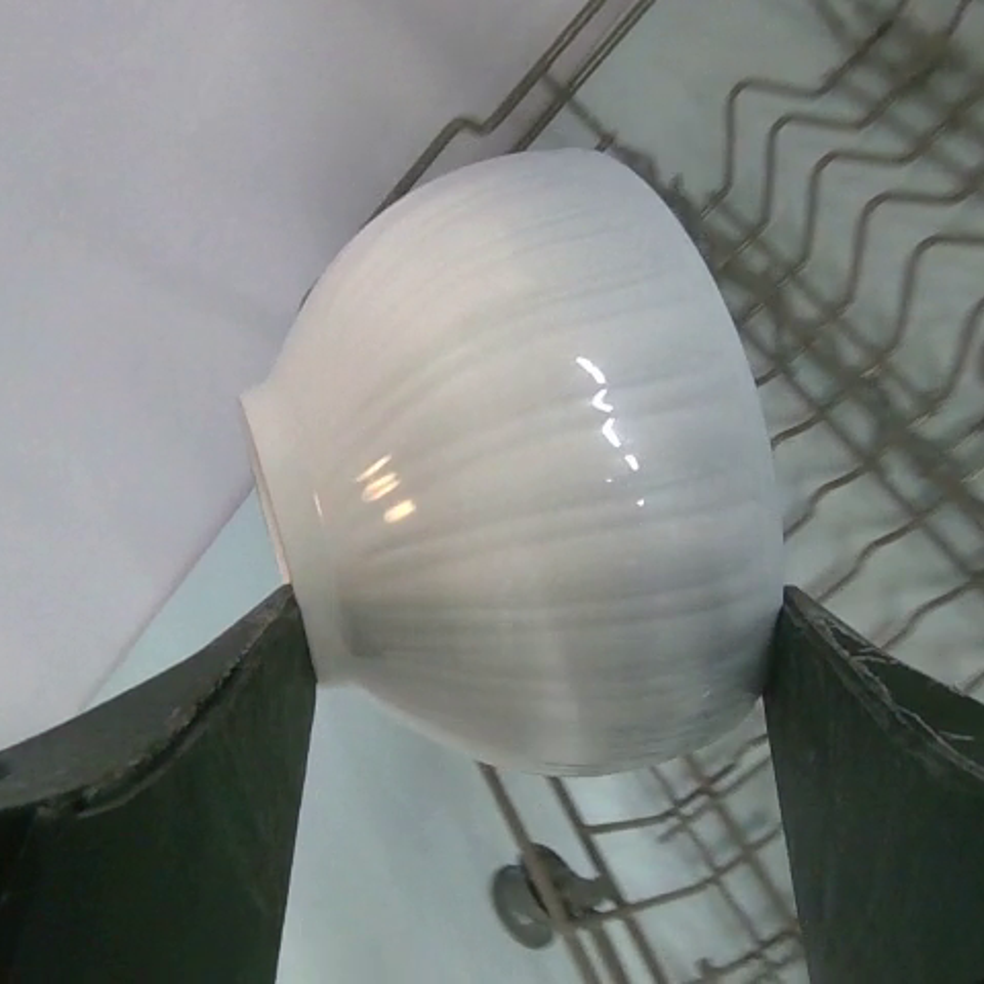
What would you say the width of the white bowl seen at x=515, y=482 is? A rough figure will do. 0.07 m
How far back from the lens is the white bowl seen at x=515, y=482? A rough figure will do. 0.12 m
